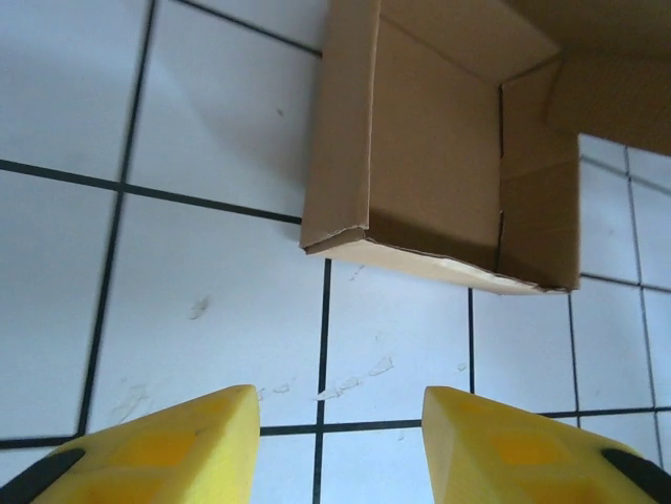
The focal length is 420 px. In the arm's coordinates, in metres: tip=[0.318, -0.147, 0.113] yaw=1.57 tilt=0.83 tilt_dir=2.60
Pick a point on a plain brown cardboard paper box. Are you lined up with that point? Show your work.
Plain brown cardboard paper box: at (453, 107)
Going straight down, the gripper lands at: (223, 378)
Gap right in the picture: about 0.141 m
Gap up in the picture: about 0.169 m
Picture right, in the arm's axes = (cos(yaw), sin(yaw)) = (cos(1.57), sin(1.57)) = (0.001, 1.000)
Picture up, in the arm's axes = (-sin(yaw), cos(yaw)) = (-1.000, 0.001)
Move = gap right * picture right + gap up * picture up = 0.141 * (0.001, 1.000) + 0.169 * (-1.000, 0.001) = (-0.169, 0.141) m
Goal = tip + move = (0.318, -0.147) + (-0.169, 0.141) = (0.149, -0.006) m
Length of the move = sqrt((-0.169)^2 + 0.141^2) = 0.220 m
Lined up (within 0.02 m)? 0.220 >= 0.02, so no
